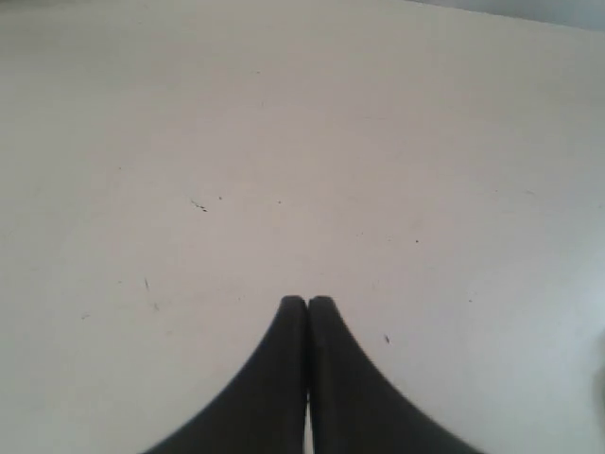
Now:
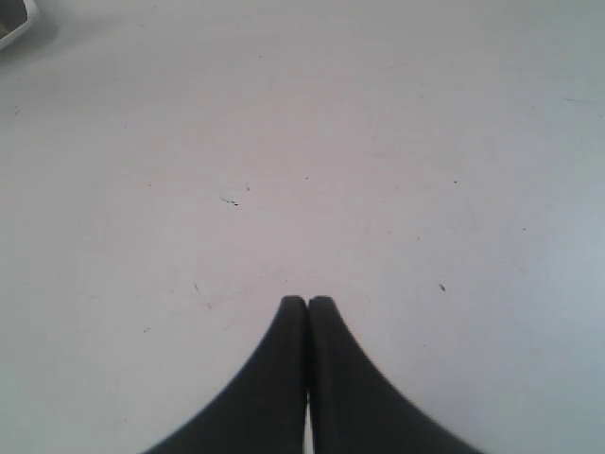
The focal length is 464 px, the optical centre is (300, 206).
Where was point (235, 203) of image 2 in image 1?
[203, 210]
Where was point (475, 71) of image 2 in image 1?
[450, 142]
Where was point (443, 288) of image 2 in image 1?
[388, 341]
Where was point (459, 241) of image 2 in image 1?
[411, 298]
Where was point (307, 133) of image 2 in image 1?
[287, 159]
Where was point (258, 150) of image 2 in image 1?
[236, 163]
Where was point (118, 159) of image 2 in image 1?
[90, 134]
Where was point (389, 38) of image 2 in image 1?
[380, 89]
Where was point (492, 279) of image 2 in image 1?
[434, 341]
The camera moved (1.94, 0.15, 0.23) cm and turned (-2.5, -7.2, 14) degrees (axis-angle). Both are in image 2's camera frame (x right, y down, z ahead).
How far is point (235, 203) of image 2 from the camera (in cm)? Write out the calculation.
Same point in image 1: (203, 210)
Lens distortion: small
Corrected for the turn = (203, 210) rotated by (2.5, 7.2, -14) degrees = (263, 206)
Parallax in x = 263 - 235 = 28 px
Pixels from centre = 263 - 300 = -37 px
Depth = (focal length × move right - pixels from centre × move ahead) / parallax = (464 × 1.94 - (-37) × 0.23) / 28 = (900.16 - (-8.51)) / 28 = 908.67 / 28 = 32.5 cm
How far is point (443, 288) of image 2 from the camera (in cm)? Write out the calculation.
Same point in image 1: (388, 341)
Lens distortion: small
Corrected for the turn = (388, 341) rotated by (2.5, 7.2, -14) degrees = (477, 291)
Parallax in x = 477 - 443 = 34 px
Pixels from centre = 477 - 300 = 177 px
Depth = (focal length × move right - pixels from centre × move ahead) / parallax = (464 × 1.94 - 177 × 0.23) / 34 = (900.16 - 40.71) / 34 = 859.45 / 34 = 25.3 cm
